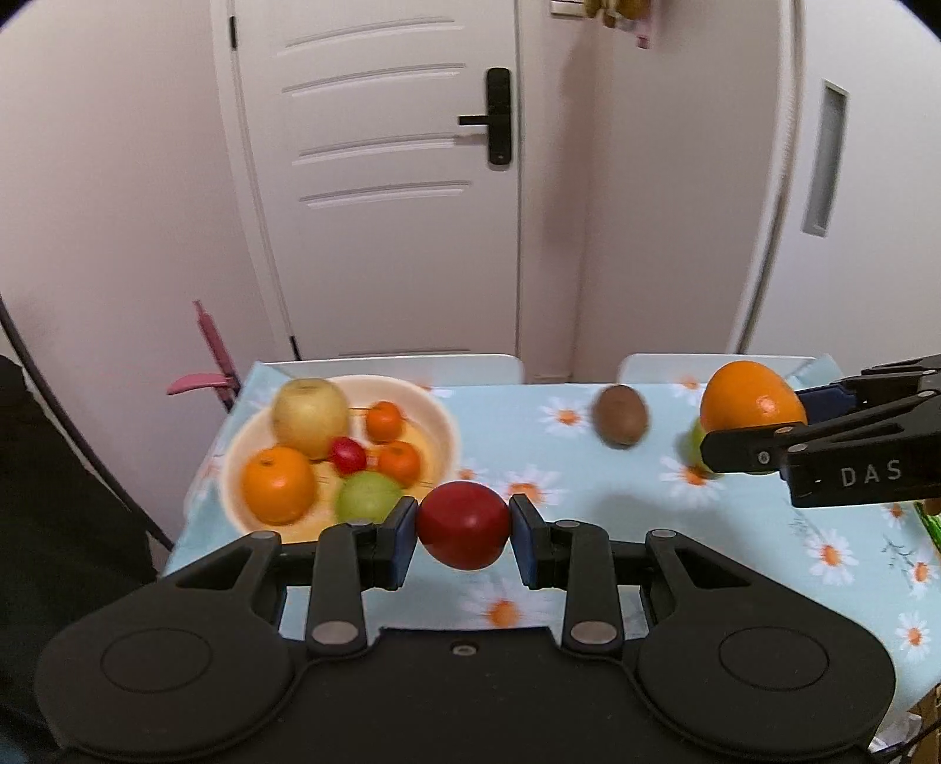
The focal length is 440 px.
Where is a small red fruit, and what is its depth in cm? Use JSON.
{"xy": [462, 523], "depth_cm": 13.3}
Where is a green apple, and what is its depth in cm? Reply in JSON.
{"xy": [367, 494], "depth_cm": 28.4}
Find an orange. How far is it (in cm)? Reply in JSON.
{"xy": [743, 394], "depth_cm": 16.0}
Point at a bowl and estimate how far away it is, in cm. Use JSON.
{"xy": [429, 425], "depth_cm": 38.5}
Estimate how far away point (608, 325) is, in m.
1.053
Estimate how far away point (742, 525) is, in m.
0.307
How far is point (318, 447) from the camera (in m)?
0.347
